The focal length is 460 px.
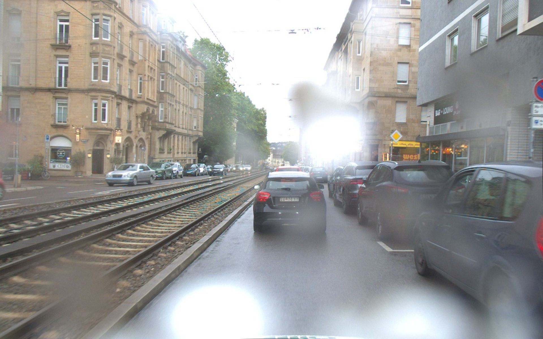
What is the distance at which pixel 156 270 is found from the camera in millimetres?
6996

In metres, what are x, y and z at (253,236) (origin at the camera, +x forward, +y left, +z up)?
(10.45, 0.51, -1.52)

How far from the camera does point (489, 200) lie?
15.3 ft

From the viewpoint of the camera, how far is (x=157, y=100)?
184 feet

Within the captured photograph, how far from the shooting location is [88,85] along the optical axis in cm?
3996

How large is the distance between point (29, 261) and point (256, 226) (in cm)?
477

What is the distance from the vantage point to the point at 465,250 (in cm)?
498

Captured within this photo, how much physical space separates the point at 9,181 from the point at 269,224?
12.6m

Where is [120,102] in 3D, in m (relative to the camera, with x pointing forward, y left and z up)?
(43.50, 14.79, 5.85)

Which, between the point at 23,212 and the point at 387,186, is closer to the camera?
the point at 387,186

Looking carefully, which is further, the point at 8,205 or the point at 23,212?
the point at 8,205

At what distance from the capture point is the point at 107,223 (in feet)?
37.2

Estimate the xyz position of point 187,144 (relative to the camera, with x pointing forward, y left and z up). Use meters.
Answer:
(73.17, 14.15, 3.42)

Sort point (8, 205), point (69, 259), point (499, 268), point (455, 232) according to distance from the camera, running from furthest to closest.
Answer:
point (8, 205) → point (69, 259) → point (455, 232) → point (499, 268)

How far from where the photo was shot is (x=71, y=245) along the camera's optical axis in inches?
323

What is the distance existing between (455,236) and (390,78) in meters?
35.8

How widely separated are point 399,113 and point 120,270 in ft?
118

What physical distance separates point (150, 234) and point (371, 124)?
31186 millimetres

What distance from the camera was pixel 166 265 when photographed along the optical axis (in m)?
7.25

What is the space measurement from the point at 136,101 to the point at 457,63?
35729mm

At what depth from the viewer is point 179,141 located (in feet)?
223

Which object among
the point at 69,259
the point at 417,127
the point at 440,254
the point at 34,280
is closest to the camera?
the point at 440,254
